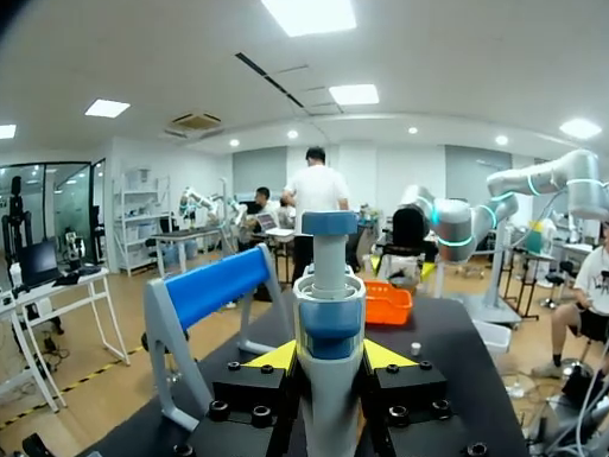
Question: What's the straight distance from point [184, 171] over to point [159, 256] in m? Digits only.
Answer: 2.71

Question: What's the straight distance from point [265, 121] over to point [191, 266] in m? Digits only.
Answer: 2.92

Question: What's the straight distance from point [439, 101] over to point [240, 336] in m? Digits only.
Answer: 3.74

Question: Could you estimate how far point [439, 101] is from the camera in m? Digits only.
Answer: 2.89

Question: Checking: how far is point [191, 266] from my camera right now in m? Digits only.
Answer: 4.29

